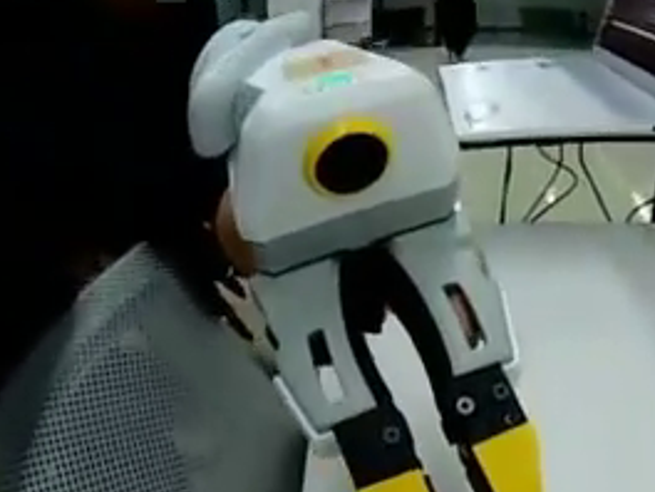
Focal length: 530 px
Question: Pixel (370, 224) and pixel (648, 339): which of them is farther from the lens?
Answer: pixel (648, 339)

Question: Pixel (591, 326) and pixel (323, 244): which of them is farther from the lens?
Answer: pixel (591, 326)

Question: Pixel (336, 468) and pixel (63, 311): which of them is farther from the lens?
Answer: pixel (336, 468)

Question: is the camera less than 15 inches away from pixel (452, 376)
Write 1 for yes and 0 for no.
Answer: 1

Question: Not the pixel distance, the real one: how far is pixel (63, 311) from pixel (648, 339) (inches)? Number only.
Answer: 16.6

